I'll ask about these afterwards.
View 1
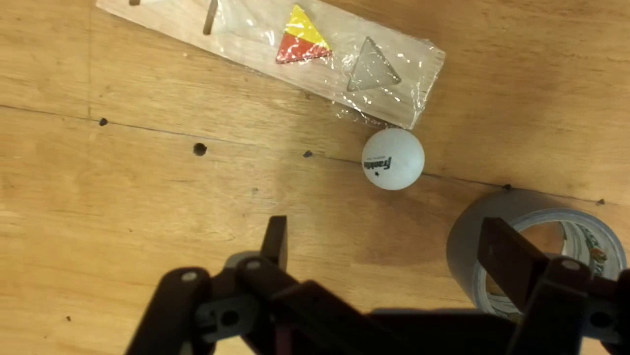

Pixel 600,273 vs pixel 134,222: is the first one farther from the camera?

no

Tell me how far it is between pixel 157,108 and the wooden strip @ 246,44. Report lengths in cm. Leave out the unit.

8.0

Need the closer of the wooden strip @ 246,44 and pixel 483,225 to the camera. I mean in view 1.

pixel 483,225

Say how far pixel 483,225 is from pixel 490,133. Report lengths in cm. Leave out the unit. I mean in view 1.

11.7

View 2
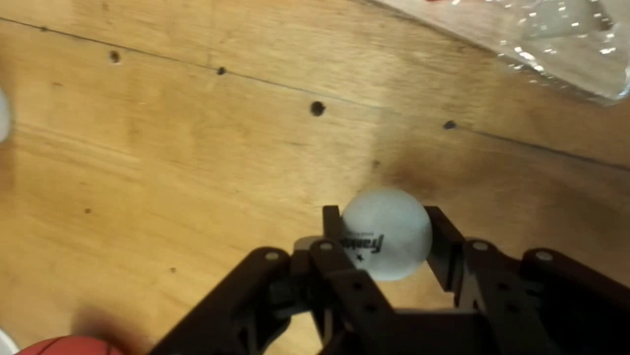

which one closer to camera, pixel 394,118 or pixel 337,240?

pixel 337,240

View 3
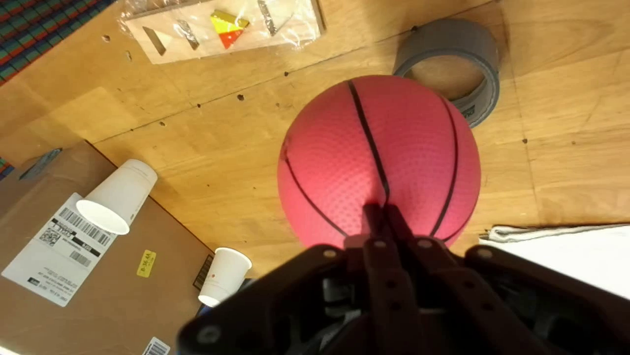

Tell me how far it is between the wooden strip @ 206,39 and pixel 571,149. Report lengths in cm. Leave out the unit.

38.7

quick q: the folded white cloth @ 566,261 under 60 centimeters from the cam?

yes

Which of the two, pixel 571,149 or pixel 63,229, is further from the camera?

pixel 63,229

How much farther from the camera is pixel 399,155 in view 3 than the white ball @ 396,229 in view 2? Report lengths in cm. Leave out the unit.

2.4

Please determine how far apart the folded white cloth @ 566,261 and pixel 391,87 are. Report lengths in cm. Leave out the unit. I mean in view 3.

42.9

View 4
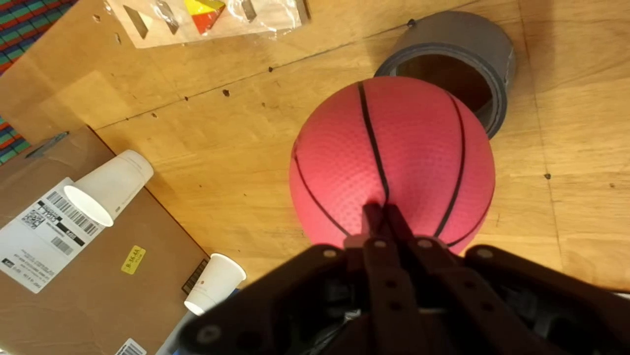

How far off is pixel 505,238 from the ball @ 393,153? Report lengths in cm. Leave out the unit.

26.0

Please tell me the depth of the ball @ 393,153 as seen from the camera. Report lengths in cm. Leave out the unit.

16.4

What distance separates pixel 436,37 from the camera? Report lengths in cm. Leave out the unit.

22.2

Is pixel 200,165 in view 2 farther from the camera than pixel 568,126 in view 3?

no

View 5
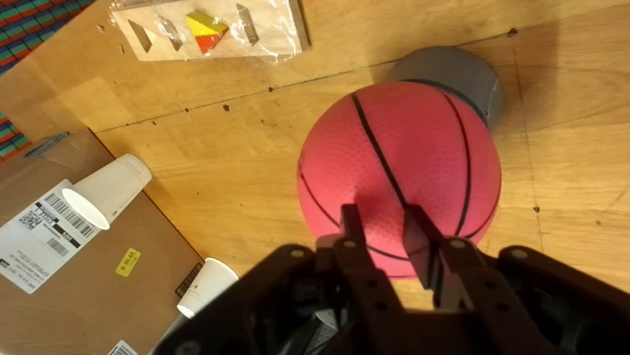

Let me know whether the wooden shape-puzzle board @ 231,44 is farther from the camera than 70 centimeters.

no

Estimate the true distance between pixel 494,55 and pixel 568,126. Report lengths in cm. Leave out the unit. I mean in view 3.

12.3

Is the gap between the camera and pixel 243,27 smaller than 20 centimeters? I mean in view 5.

no

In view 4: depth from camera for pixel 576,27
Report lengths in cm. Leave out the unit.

22.0

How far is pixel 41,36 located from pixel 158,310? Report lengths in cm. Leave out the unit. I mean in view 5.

88.6

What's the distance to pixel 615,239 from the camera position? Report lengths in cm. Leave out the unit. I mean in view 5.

28.5

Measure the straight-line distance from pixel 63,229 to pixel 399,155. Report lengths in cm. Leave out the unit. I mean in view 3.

60.6

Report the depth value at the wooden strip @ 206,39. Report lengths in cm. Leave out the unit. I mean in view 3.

37.6

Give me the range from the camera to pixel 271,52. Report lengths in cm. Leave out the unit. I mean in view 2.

22.3

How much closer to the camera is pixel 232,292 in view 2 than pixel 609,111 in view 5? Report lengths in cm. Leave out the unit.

12.9

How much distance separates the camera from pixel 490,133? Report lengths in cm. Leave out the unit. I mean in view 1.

25.0

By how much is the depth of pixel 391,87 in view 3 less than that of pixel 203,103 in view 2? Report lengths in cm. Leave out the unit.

6.3

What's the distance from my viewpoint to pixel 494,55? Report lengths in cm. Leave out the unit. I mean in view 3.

29.1

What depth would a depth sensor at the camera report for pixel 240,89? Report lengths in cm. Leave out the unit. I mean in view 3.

43.6

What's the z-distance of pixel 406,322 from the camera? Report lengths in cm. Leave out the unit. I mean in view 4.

8.2

